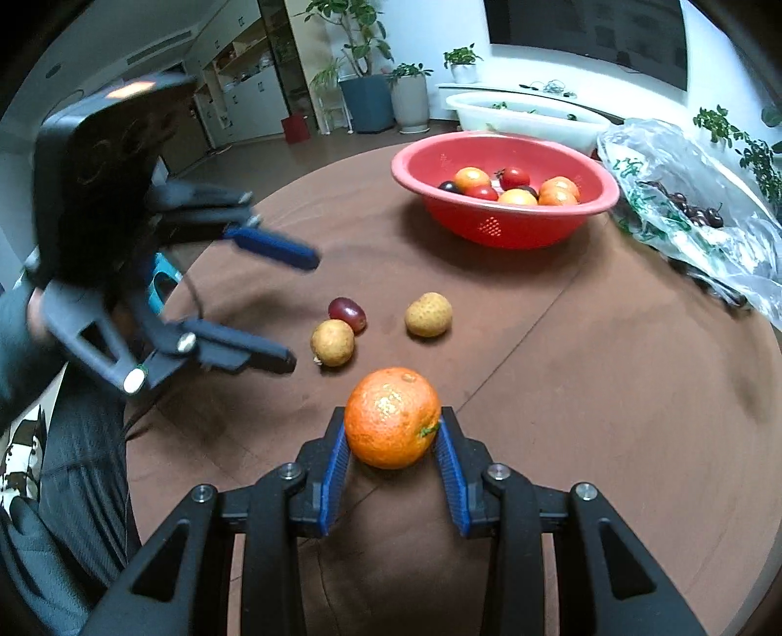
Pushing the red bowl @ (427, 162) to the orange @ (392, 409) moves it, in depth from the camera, closer
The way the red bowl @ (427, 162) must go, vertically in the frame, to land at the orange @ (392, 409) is down.
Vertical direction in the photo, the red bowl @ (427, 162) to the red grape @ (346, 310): down.
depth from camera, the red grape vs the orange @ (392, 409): farther
